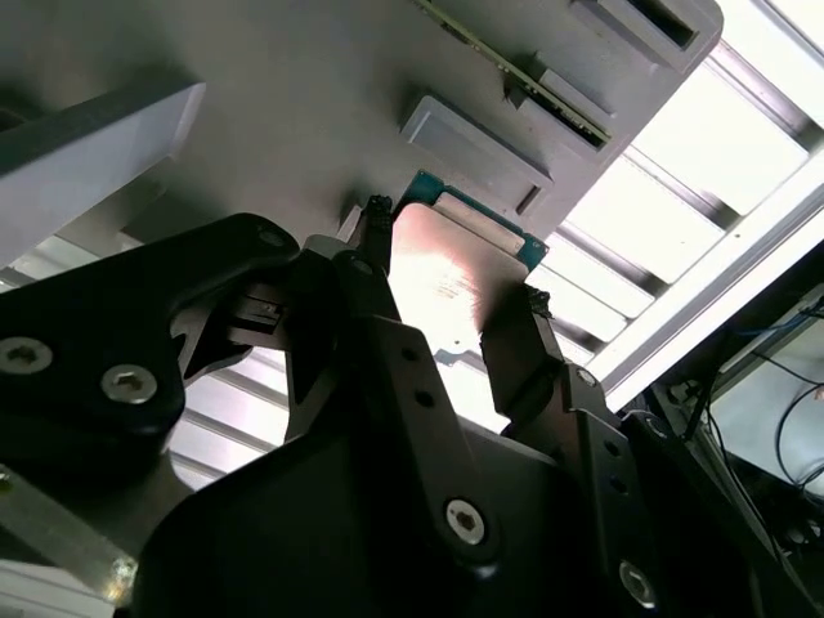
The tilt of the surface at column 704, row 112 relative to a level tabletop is 0 degrees.
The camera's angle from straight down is 36 degrees.
